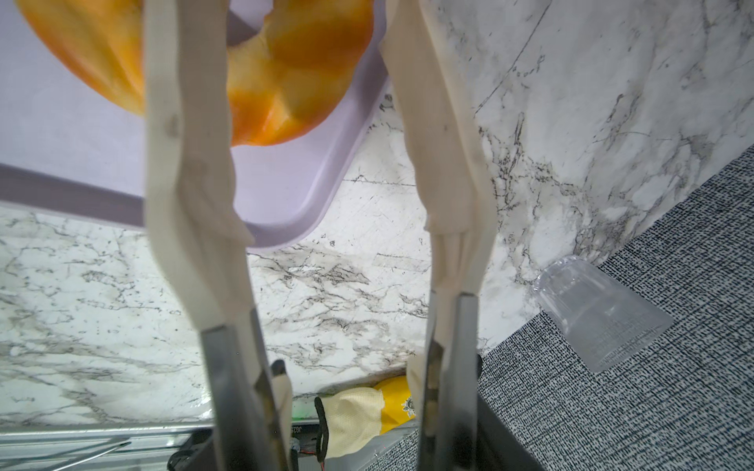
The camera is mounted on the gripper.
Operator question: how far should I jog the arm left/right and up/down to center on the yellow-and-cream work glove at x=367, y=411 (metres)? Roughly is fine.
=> Right: 0.00 m / down: 0.23 m.
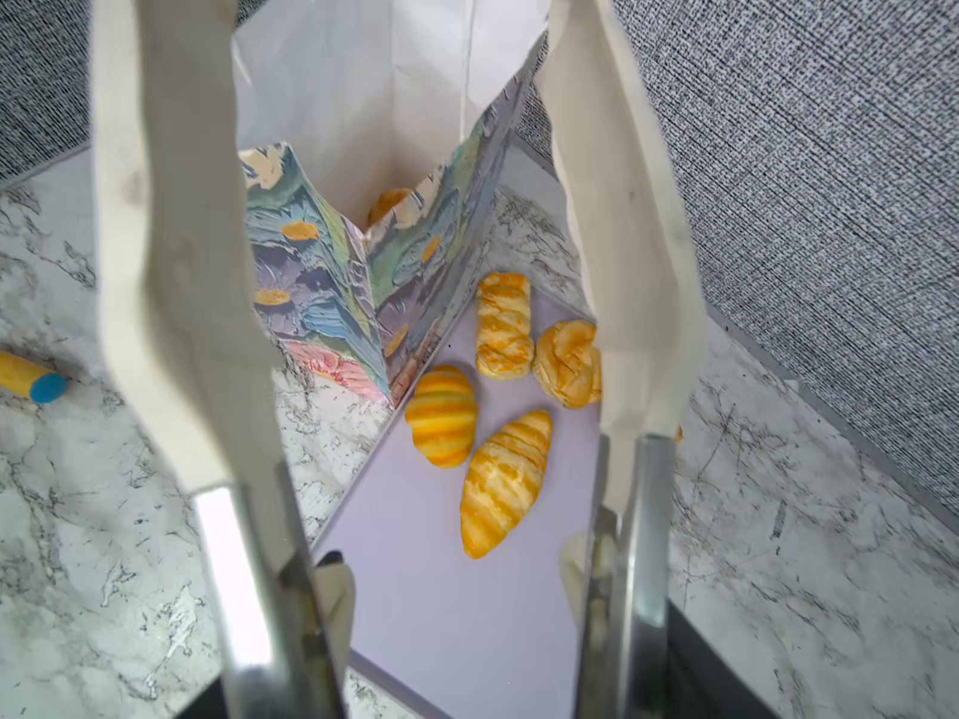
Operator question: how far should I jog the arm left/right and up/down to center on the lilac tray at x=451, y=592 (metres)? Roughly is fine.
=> Left: 0.02 m / down: 0.26 m.
